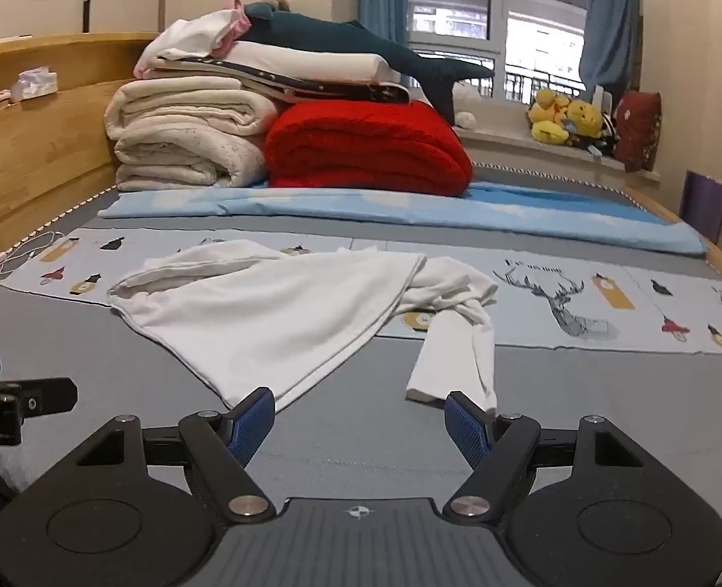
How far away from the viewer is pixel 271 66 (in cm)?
93.8

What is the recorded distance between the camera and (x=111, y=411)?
0.34 meters

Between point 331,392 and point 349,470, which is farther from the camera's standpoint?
point 331,392

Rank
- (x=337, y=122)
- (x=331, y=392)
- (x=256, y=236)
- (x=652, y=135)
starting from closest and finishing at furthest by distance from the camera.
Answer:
(x=331, y=392)
(x=256, y=236)
(x=337, y=122)
(x=652, y=135)

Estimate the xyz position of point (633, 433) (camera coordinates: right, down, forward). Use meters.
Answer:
(0.309, 0.154, 0.323)

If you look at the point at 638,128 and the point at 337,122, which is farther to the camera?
the point at 638,128

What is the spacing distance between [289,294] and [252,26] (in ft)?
3.27

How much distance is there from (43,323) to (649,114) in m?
1.98

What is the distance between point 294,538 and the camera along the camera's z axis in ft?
0.16

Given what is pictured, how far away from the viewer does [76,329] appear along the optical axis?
462 millimetres

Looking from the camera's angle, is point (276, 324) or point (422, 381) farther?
point (276, 324)

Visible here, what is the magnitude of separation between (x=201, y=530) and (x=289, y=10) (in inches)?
63.27

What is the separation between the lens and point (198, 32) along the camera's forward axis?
86.8 centimetres

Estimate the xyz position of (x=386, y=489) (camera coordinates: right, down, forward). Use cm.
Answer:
(2.2, 16.8, 29.4)

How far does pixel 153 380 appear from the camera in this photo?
1.288 ft

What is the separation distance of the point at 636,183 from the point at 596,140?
9.90 inches

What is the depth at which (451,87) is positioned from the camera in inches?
39.23

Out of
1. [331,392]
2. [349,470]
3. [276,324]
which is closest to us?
[349,470]

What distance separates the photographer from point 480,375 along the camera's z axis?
40.8 cm

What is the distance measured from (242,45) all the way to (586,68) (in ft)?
5.51

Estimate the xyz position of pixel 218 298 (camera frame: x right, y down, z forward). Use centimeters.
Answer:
(-19.5, 0.5, 49.4)

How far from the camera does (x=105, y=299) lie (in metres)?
0.53

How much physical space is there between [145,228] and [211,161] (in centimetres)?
29.4
